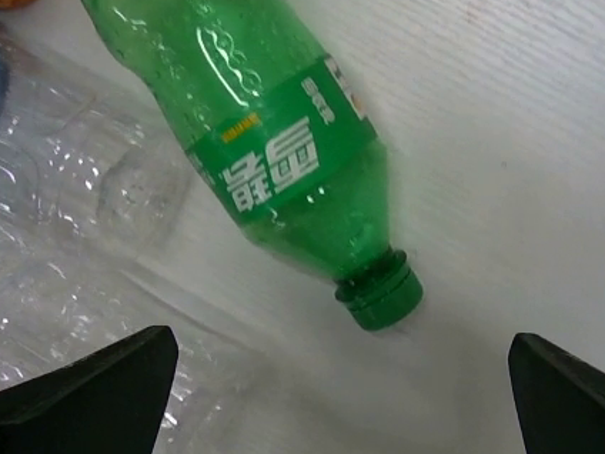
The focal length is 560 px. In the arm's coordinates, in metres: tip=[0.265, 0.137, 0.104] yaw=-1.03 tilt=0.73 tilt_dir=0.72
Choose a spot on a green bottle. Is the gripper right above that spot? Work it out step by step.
Green bottle: pixel (264, 147)
Going straight down, the gripper lands at: (373, 300)
Offset right in the image ≈ -0.032 m
Offset up in the image ≈ 0.054 m
Image right, in the arm's axes = (cos(yaw), sin(yaw)) = (cos(-1.03), sin(-1.03)) = (0.515, -0.857)
Image up, in the arm's axes = (-sin(yaw), cos(yaw)) = (0.857, 0.515)
Move = offset right · image right + offset up · image up = -0.032 · (0.515, -0.857) + 0.054 · (0.857, 0.515) = (0.030, 0.055) m
Goal = tip + move = (0.265, 0.137) + (0.030, 0.055) = (0.295, 0.192) m
Length of the move = √(0.030² + 0.055²) = 0.063 m
Lined up (within 0.02 m)? 0.063 ≥ 0.02, so no
